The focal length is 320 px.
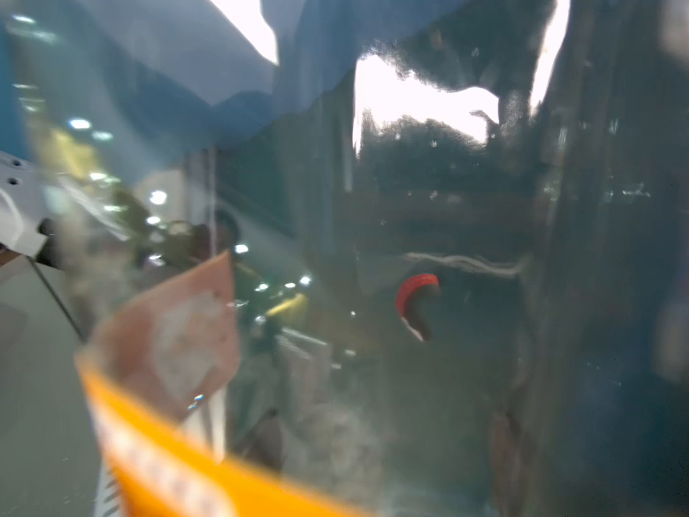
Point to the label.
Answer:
(198, 482)

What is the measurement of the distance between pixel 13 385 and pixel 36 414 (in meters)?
0.086

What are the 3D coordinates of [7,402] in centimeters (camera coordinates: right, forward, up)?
(-44.2, 49.4, -17.8)

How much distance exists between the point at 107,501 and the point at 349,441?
0.371 m

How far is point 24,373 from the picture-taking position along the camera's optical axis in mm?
515

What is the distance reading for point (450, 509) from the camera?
0.116 m

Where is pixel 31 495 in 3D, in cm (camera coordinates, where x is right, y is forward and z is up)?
(-32.6, 39.4, -23.3)

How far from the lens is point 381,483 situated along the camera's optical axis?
0.122 meters

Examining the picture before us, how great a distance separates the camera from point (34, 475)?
0.408 metres

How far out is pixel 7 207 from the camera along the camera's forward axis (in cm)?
33.0

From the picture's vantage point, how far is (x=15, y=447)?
44.4 cm

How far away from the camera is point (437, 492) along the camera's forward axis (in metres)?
0.119

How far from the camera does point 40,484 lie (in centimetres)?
39.9

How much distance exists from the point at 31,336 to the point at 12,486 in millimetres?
219
